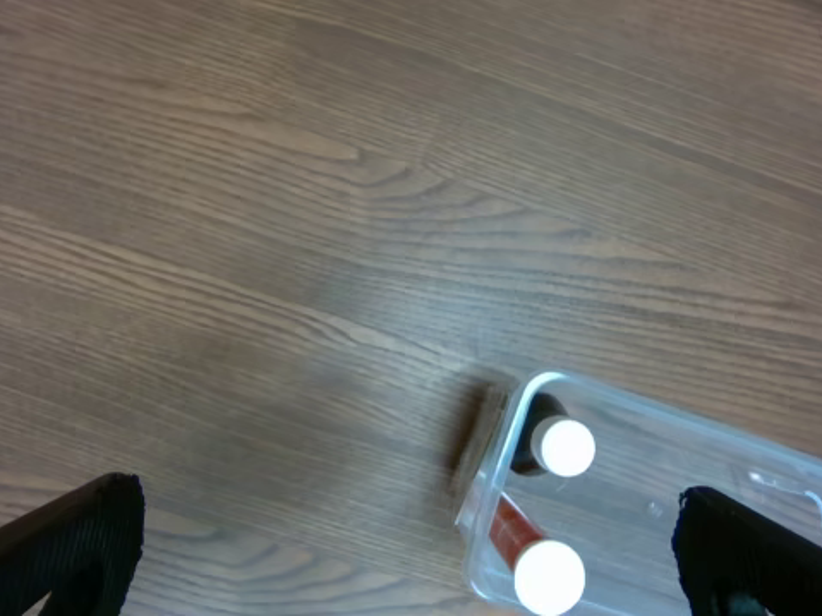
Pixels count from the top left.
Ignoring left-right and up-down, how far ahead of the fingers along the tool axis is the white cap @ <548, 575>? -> 4.4 inches.
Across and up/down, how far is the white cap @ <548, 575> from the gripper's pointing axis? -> 2.7 inches right; 6.3 inches down.
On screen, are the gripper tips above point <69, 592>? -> Yes.
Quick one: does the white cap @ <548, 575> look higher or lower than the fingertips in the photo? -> Lower.
